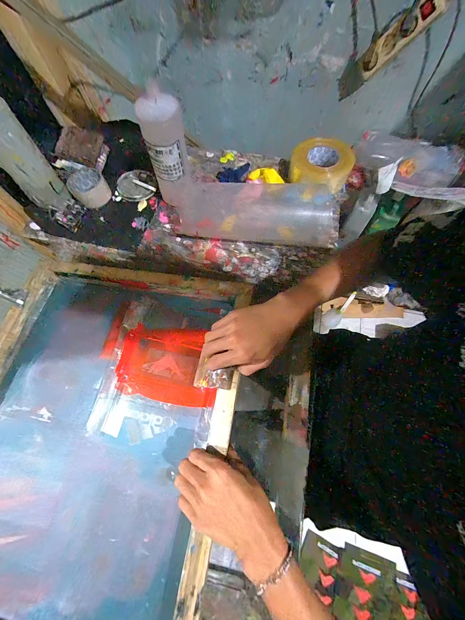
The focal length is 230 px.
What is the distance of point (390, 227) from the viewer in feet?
2.39

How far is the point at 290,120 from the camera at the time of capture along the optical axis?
0.93 metres

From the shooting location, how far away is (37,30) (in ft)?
1.94

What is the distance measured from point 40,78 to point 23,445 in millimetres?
924

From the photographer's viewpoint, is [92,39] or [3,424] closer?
[3,424]

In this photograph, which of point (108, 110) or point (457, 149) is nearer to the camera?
point (457, 149)

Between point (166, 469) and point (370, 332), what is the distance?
3.782ft

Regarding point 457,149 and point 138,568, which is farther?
point 457,149

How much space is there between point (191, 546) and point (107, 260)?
54.0 cm

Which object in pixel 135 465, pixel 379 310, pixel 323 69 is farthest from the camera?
pixel 379 310

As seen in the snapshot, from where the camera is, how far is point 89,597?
31.5cm

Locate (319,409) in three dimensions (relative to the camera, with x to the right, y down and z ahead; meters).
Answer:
(0.162, 0.185, 0.433)

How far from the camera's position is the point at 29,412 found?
416 millimetres

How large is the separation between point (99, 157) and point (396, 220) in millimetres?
866

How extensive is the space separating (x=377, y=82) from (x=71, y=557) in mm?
1334

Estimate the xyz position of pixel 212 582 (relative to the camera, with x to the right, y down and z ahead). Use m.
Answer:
(-0.029, 0.398, 0.341)

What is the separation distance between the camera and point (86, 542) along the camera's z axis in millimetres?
338

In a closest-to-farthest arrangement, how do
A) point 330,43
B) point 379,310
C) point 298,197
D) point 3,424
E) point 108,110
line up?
point 3,424, point 298,197, point 330,43, point 108,110, point 379,310

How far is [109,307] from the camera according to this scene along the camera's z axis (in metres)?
0.46

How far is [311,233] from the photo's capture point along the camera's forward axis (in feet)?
1.86

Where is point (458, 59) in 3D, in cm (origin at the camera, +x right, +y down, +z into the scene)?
(61.0, -67.7, 63.0)

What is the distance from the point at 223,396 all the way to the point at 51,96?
97.7 centimetres

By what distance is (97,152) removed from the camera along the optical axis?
2.011ft
